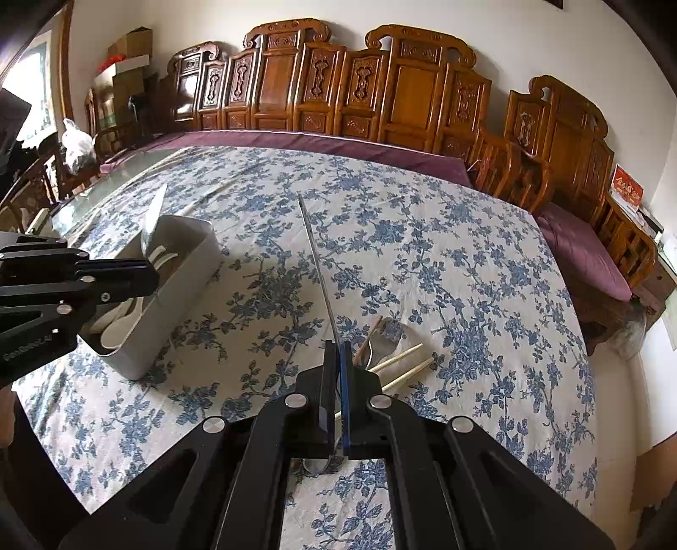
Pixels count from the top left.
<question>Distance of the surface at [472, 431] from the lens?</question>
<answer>Approximately 62 mm</answer>
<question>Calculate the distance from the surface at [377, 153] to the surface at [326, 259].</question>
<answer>Approximately 803 mm</answer>
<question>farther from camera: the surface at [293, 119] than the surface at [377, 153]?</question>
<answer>Yes</answer>
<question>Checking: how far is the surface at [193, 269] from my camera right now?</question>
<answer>Approximately 258 mm</answer>
